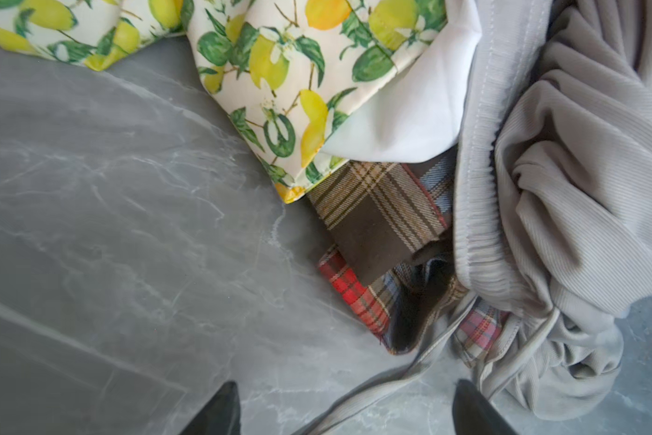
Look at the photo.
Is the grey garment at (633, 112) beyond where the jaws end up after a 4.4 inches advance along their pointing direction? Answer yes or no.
no

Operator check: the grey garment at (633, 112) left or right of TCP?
right

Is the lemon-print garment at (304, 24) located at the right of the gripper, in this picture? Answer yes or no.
no

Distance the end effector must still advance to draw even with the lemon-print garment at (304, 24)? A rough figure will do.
11 centimeters

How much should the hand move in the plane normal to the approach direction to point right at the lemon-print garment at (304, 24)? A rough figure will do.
left 2 centimeters / up 10 centimeters

